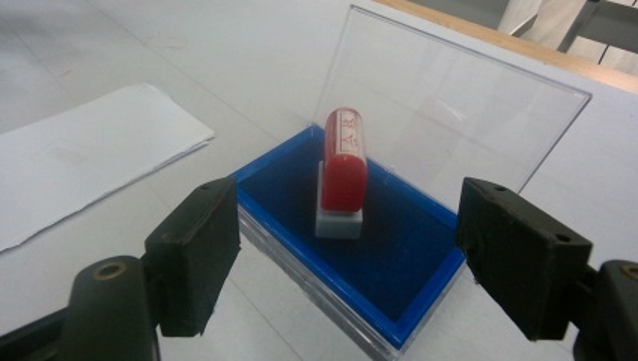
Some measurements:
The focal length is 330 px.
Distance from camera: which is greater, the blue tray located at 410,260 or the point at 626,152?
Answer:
point at 626,152
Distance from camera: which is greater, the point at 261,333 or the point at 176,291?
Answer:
point at 261,333
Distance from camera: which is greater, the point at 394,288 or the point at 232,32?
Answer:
point at 232,32
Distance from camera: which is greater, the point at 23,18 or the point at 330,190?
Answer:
point at 23,18
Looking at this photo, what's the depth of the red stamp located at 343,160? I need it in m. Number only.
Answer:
0.148
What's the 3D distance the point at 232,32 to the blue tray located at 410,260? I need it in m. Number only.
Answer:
0.333
